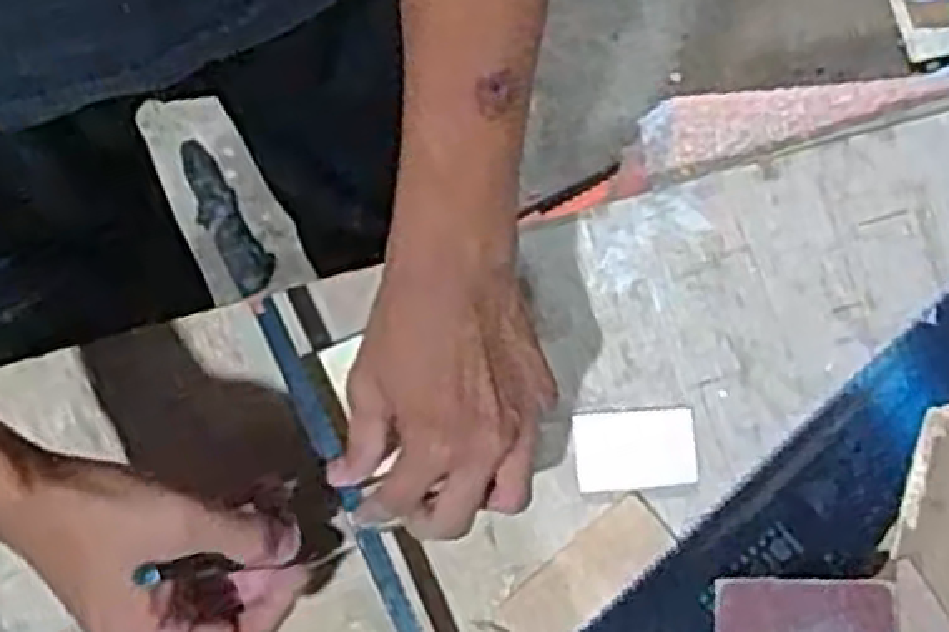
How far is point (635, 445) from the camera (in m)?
0.634
